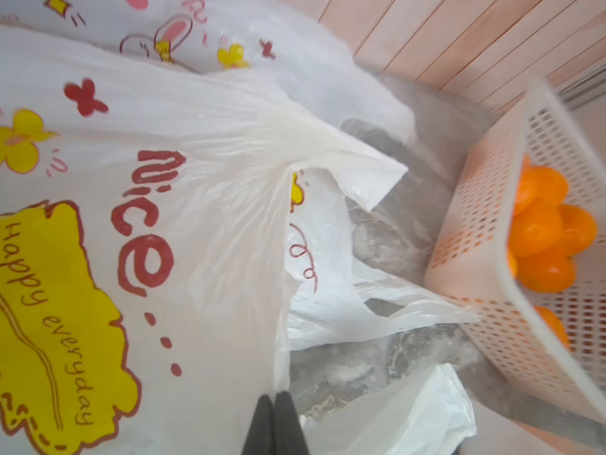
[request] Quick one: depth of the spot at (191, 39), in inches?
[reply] 9.4
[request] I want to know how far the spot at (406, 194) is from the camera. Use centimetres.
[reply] 37.6
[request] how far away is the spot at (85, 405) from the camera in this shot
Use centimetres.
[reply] 14.5
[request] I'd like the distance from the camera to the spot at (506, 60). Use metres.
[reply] 0.511
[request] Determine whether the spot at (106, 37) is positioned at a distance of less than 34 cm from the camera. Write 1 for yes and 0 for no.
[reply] 1
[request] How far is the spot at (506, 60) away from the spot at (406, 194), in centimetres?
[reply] 31.9
